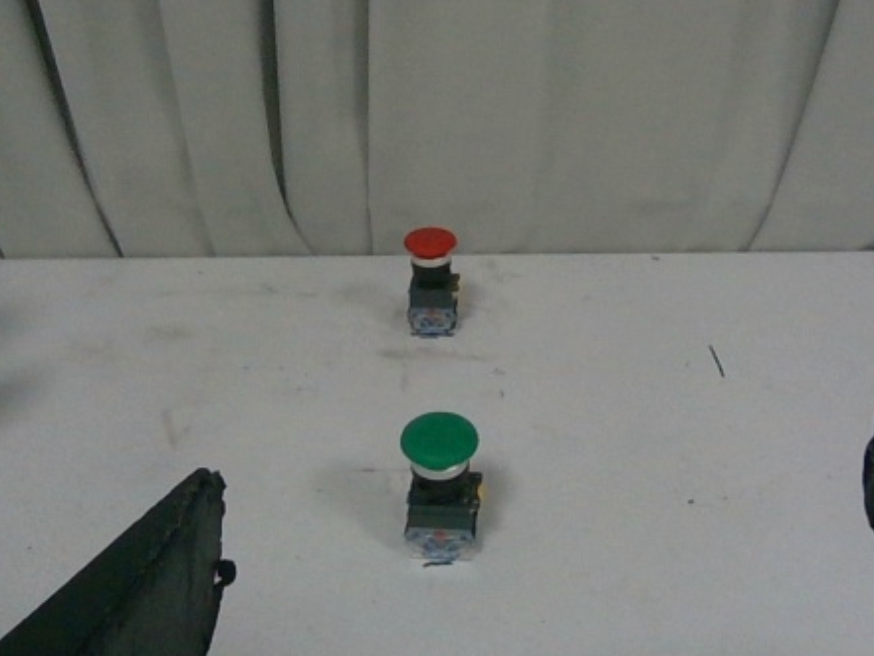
<question>Tell me if the green-capped button is further right than the fingers.
[A] No
[B] Yes</question>
<answer>A</answer>
<question>How far forward must the end effector still travel before its fingertips draw even with the green-capped button?
[A] 22.4 centimetres
[B] 49.0 centimetres</question>
<answer>A</answer>
